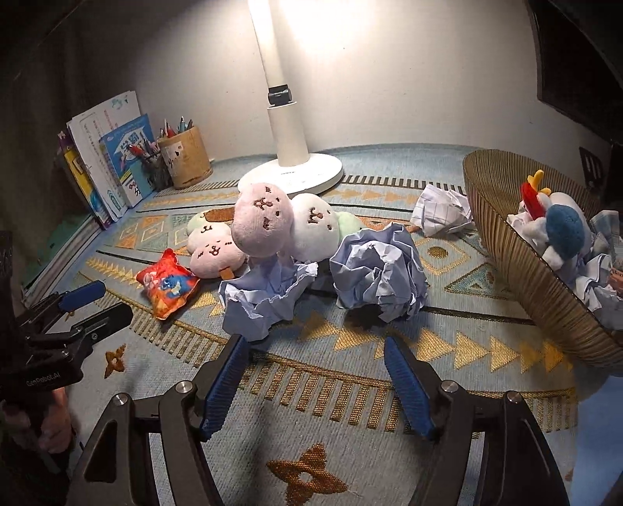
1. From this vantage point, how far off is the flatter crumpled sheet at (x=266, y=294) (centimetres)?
15.4
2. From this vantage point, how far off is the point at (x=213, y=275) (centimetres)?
20.0
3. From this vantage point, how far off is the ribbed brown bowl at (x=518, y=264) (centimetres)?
9.3
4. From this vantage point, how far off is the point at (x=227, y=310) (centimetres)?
13.7
